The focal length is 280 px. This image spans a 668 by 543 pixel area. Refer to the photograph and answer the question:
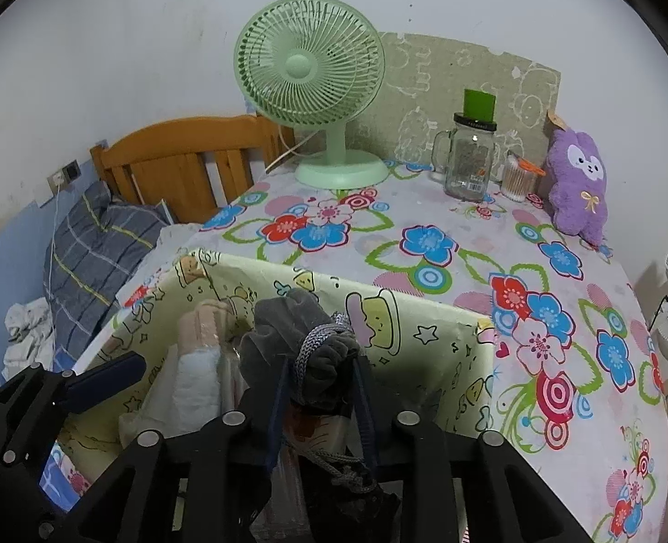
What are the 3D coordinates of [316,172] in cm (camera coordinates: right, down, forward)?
(-2.9, -17.5, 47.6)

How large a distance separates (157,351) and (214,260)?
0.236 feet

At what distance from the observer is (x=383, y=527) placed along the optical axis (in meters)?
0.096

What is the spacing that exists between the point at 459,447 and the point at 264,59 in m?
0.436

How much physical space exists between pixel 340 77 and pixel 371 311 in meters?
0.319

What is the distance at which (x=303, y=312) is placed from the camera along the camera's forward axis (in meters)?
0.132

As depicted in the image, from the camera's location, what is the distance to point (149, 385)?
14.3 centimetres

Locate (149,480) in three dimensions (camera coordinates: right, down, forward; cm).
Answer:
(-4.3, 4.8, 4.2)

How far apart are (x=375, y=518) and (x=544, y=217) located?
0.526 metres

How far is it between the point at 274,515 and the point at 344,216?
360mm

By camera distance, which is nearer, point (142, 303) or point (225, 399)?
point (225, 399)

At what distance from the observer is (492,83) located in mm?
387

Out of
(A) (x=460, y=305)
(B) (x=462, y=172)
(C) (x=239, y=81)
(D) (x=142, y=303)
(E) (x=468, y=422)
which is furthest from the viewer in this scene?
(B) (x=462, y=172)

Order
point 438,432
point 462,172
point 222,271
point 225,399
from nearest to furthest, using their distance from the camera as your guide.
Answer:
point 438,432 → point 225,399 → point 222,271 → point 462,172

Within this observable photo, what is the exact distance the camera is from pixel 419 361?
15.7cm

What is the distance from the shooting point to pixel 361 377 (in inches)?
3.99

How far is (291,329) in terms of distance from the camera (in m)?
0.127

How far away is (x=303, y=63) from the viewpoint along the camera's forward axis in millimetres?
291

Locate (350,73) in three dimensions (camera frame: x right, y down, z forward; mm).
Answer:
(25, -261, 305)

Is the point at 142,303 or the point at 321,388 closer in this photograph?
the point at 321,388

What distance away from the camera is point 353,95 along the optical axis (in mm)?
338

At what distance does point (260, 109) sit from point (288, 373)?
1.344 ft

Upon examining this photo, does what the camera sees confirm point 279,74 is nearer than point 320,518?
No
